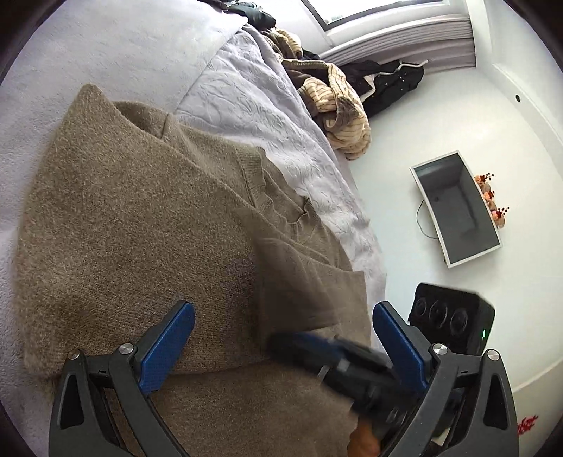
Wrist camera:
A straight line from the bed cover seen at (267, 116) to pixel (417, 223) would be 1320mm long.
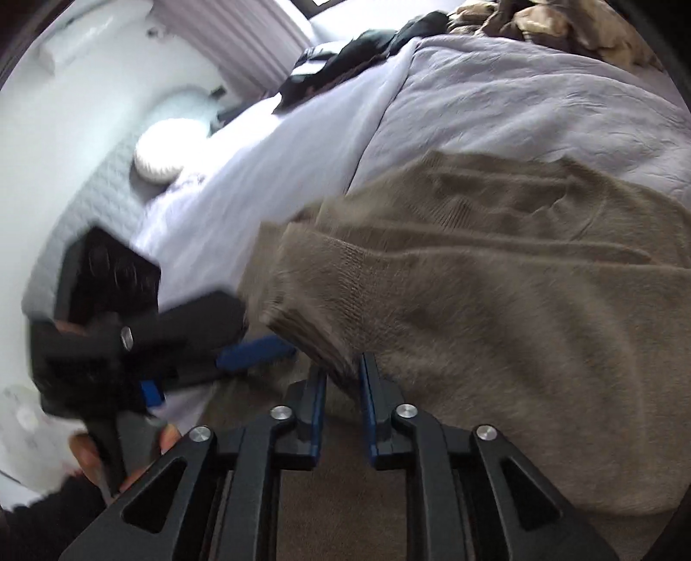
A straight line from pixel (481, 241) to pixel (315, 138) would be 328mm long.
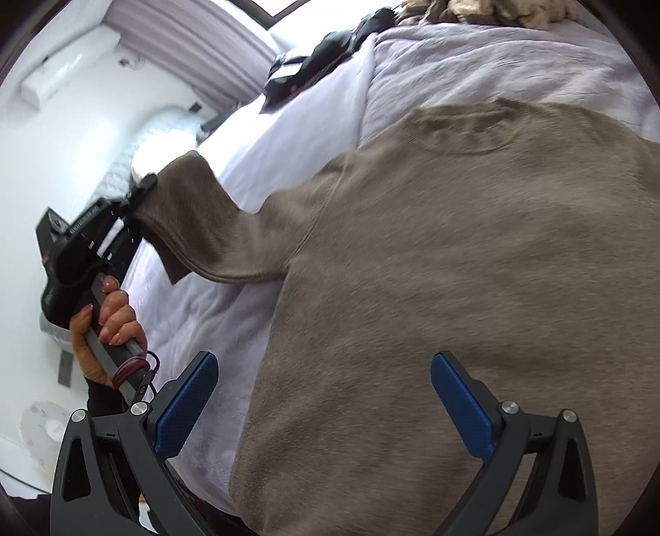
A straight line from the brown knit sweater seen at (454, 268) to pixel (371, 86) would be 448mm long.
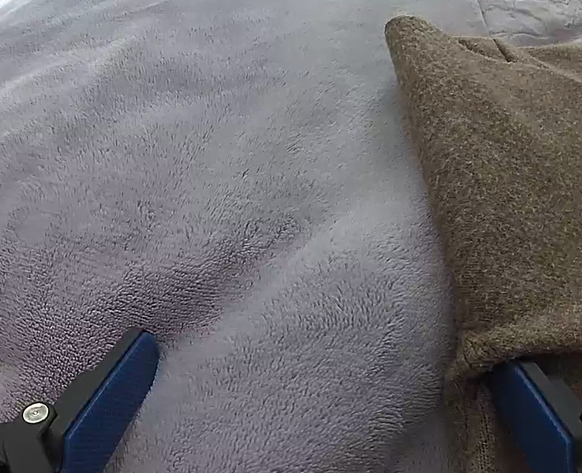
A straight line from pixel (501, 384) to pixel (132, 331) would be 103mm long.
